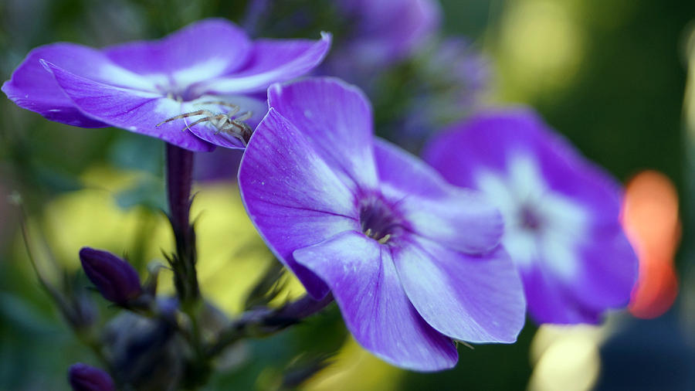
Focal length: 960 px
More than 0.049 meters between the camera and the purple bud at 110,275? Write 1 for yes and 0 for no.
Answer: 1
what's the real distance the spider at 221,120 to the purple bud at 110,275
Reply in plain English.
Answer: The 3D distance between the spider at 221,120 and the purple bud at 110,275 comes to 0.016 meters.
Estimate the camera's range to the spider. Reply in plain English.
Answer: Relative to the camera, the spider sits at a depth of 0.073 meters.
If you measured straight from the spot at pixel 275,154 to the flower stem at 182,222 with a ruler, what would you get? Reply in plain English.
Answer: Going straight from the spot at pixel 275,154 to the flower stem at 182,222 covers 0.013 meters.
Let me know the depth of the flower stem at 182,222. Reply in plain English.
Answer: The flower stem at 182,222 lies at roughly 0.081 meters from the camera.
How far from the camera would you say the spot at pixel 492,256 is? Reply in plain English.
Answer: Measured from the camera, the spot at pixel 492,256 is 0.085 meters away.
